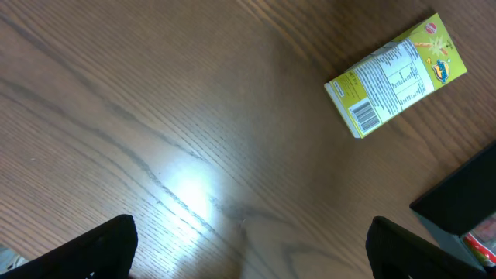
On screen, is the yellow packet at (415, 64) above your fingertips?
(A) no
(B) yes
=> (B) yes
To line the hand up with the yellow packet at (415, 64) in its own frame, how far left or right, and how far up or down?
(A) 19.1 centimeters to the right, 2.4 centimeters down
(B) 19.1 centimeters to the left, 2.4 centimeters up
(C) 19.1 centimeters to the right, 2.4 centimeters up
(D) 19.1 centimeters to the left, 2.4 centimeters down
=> (C) 19.1 centimeters to the right, 2.4 centimeters up
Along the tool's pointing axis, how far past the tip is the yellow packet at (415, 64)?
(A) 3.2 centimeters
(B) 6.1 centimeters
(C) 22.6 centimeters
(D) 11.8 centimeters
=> (C) 22.6 centimeters
